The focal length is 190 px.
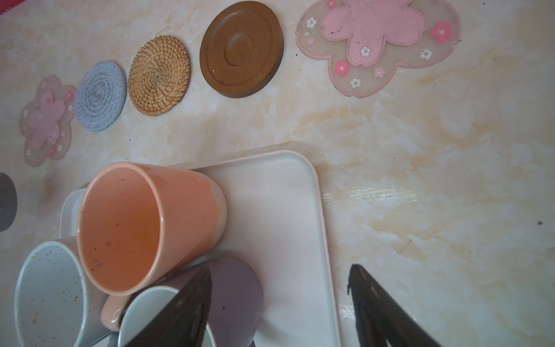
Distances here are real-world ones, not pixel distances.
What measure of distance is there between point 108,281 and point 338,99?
0.809ft

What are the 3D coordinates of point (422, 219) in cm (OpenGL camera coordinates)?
(12.7, -4.1, -17.1)

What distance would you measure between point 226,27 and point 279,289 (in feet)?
0.950

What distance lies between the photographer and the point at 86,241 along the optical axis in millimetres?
155

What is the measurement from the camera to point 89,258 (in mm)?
151

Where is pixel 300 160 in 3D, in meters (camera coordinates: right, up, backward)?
(0.023, 0.008, -0.202)

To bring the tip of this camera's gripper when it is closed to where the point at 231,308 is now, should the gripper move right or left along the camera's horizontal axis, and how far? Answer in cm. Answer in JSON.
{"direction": "left", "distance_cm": 3.6}

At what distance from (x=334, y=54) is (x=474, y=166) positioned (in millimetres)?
161

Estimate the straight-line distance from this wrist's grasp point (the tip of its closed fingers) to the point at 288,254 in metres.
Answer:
0.108

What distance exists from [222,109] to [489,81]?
26.3 centimetres

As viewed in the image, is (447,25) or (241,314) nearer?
(241,314)

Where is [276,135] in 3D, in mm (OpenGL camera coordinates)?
(-1, 35, -218)

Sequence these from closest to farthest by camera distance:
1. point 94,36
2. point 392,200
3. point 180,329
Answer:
point 180,329 → point 392,200 → point 94,36

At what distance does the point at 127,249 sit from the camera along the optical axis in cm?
17.5

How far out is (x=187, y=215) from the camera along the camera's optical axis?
0.155 m

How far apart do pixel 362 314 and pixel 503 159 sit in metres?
0.181

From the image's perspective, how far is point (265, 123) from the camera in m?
0.223

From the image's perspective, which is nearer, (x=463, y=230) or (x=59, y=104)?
(x=463, y=230)

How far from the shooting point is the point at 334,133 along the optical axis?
0.658ft

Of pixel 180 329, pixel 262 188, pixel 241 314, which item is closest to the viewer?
pixel 180 329

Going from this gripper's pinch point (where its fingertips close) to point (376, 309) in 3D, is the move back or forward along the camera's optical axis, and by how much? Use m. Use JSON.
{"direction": "back", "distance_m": 0.019}

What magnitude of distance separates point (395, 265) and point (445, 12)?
0.732 ft

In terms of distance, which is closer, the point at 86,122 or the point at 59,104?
the point at 86,122

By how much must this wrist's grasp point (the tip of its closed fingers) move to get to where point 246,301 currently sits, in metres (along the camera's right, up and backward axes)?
(-0.028, -0.055, -0.071)

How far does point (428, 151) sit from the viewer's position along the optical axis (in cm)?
17.5

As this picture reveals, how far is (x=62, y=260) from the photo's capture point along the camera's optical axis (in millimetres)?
179

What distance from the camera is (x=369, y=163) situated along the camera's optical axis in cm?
18.8
